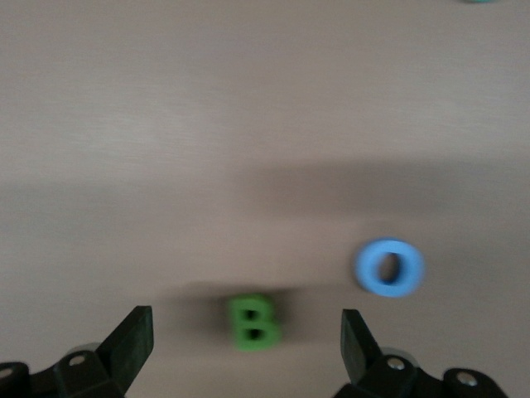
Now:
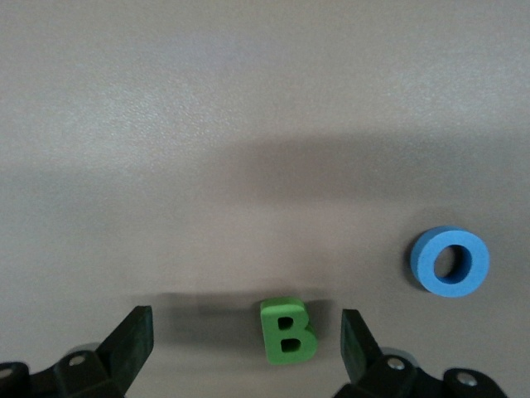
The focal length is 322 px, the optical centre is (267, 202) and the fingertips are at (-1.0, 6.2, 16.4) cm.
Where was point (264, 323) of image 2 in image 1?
[233, 315]
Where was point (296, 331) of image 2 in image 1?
[260, 322]
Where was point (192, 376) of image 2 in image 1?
[170, 360]
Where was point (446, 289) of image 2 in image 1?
[386, 290]
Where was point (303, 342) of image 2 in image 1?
[267, 332]
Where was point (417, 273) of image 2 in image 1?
[362, 275]
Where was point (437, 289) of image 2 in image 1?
[378, 290]
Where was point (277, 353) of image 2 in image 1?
[244, 341]
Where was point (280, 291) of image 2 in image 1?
[248, 288]
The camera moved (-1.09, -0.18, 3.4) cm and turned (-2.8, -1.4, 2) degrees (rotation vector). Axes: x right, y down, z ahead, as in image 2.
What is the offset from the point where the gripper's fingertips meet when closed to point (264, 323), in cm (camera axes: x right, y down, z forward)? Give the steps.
Same point in image 1: (233, 315)
Lens distortion: small
Without the rotation = (233, 315) rotated by (2.8, 1.4, -2) degrees = (245, 298)
Shift in y = 298 − 323 = -25 px
Pixels from centre = 298 − 202 = 96 px
Depth = (focal length × move down − pixels from centre × move ahead) ÷ shift = (322 × (-0.18) − 96 × 3.4) ÷ (-25) = (-57.96 − 326.4) ÷ (-25) = -384.36 ÷ (-25) = 15.4 cm
Right of the camera = (x − centre x) × depth ÷ focal length = (264 − 267) × 15.4 ÷ 322 = -0.1 cm
Down from the camera = (y − centre y) × depth ÷ focal length = (323 − 202) × 15.4 ÷ 322 = 5.8 cm
Offset = (right, down, depth) − fingertips = (-0.1, 5.8, 15.4) − (-1.0, 6.2, 16.4) = (0.9, -0.4, -1.0) cm
Between the fingers? yes
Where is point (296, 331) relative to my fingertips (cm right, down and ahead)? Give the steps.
Same point in image 1: (260, 322)
Lens distortion: small
Without the rotation = (260, 322) rotated by (2.8, 1.4, -2) degrees = (272, 304)
Shift in y = 304 − 331 = -27 px
Pixels from centre = 304 − 202 = 102 px
Depth = (focal length × move down − pixels from centre × move ahead) ÷ shift = (322 × (-0.18) − 102 × 3.4) ÷ (-27) = (-57.96 − 346.8) ÷ (-27) = -404.76 ÷ (-27) = 15.0 cm
Right of the camera = (x − centre x) × depth ÷ focal length = (296 − 267) × 15.0 ÷ 322 = 1.4 cm
Down from the camera = (y − centre y) × depth ÷ focal length = (331 − 202) × 15.0 ÷ 322 = 6.0 cm
Offset = (right, down, depth) − fingertips = (1.4, 6.0, 15.0) − (-1.0, 6.2, 16.4) = (2.4, -0.2, -1.4) cm
Between the fingers? maybe
